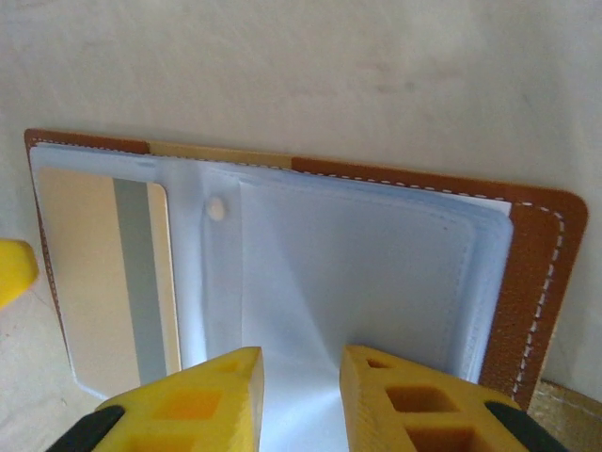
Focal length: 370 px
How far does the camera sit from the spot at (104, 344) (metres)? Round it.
approximately 0.14 m
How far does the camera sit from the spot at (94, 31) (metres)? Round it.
approximately 0.10 m
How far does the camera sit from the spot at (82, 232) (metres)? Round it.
approximately 0.13 m
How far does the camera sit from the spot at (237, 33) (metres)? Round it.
approximately 0.09 m
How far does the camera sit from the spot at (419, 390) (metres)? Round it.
approximately 0.07 m
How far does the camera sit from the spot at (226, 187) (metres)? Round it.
approximately 0.09 m
